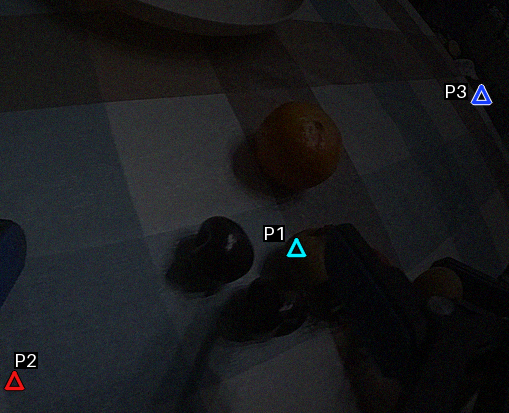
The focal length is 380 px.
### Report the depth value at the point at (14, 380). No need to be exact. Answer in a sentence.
I'd say 0.10 meters.

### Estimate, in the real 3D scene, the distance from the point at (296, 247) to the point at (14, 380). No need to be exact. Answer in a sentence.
I'd say 0.12 meters.

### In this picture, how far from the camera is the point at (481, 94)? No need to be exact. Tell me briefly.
About 1.01 meters from the camera.

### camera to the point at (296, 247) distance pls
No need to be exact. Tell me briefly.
About 0.15 meters.

